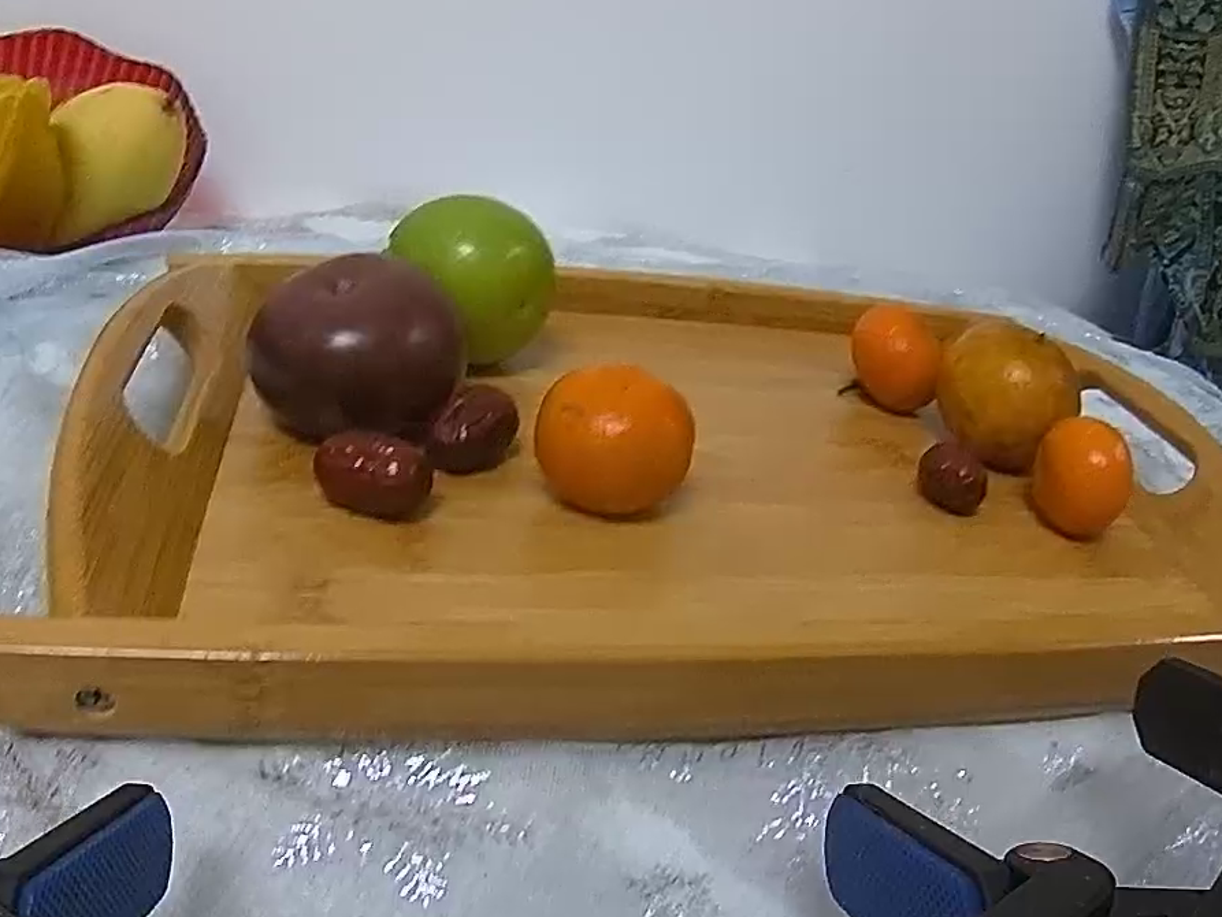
(1) To crop this photo so the orange near 615,440 stays in but the dark purple fruit near 355,346 is cut off, which side should I trim from, right or left? Answer in JSON.
Solution: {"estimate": "left"}
(2) In a copy of this image mirrored top-to-bottom, is the orange near 615,440 to the right or left of the dark purple fruit near 355,346? Answer in JSON.
Solution: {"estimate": "right"}
(3) In OpenGL-style texture coordinates with v = 0 at the bottom of the image, which has the smaller v, the green apple or the orange near 615,440? Answer in JSON.
Solution: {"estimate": "the orange"}
